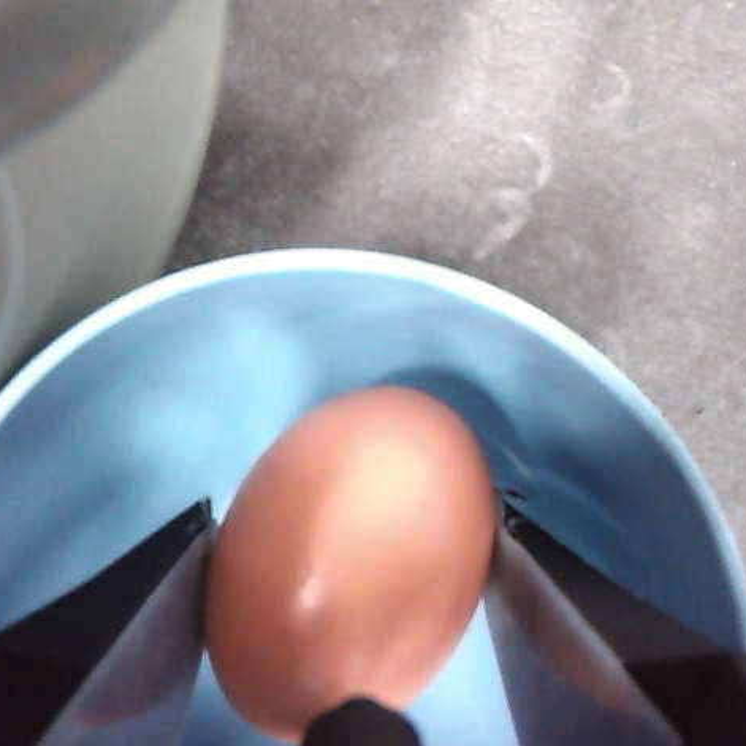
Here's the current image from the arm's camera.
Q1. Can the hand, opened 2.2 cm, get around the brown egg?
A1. No.

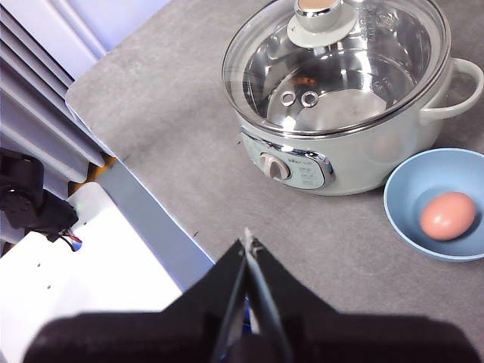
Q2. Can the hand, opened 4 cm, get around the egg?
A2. No.

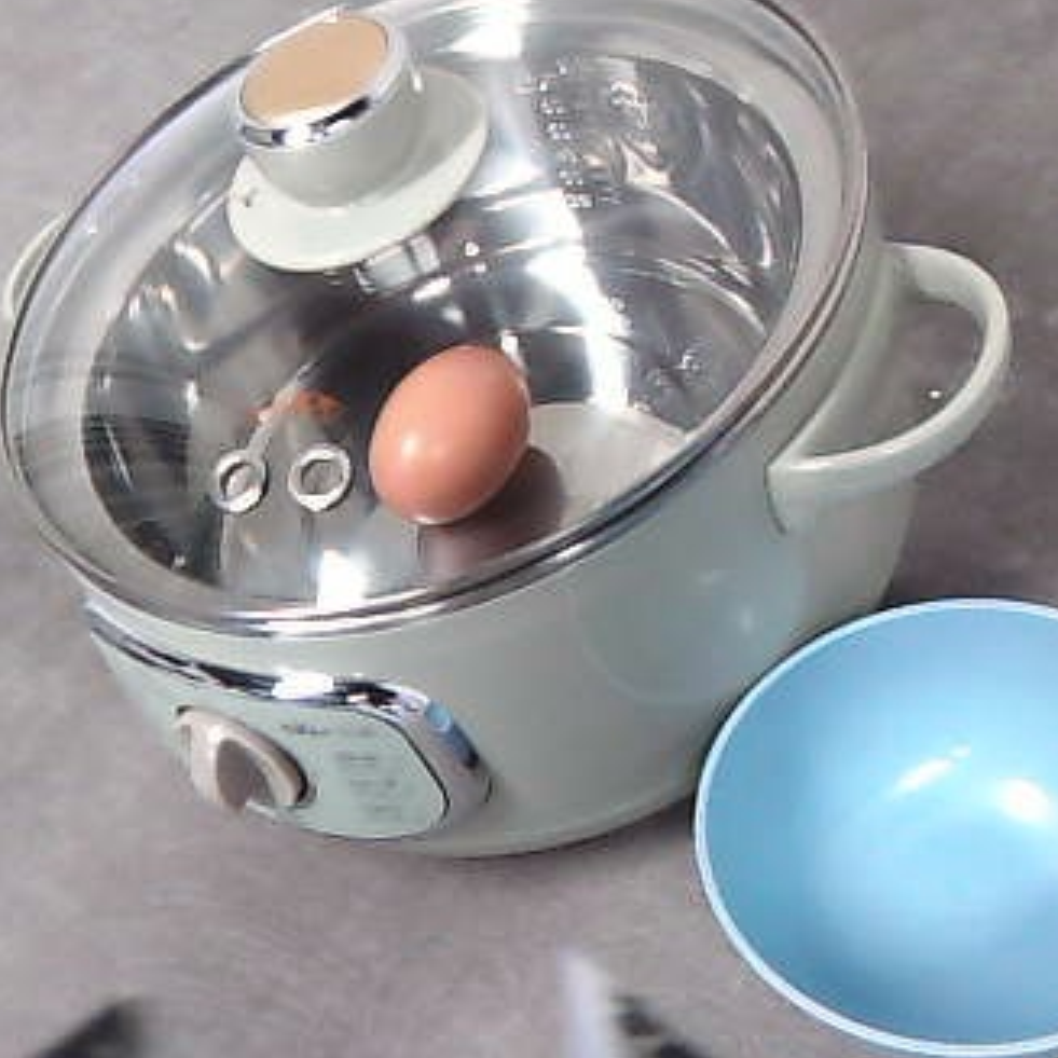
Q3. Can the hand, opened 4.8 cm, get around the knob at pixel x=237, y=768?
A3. Yes.

